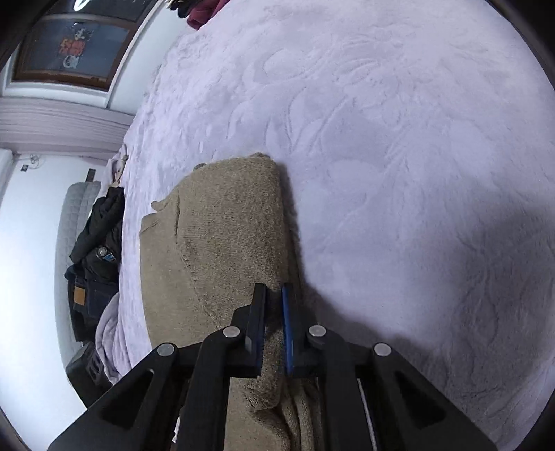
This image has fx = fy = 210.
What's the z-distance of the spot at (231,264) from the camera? The spot at (231,264) sits about 13.3 cm away.
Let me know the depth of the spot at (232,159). Around 14.4 cm.
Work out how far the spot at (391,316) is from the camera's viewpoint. The depth is 7.9 cm.
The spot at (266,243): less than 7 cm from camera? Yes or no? No
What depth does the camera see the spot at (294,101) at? Maybe 12.8 cm.
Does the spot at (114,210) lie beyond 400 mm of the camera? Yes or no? Yes
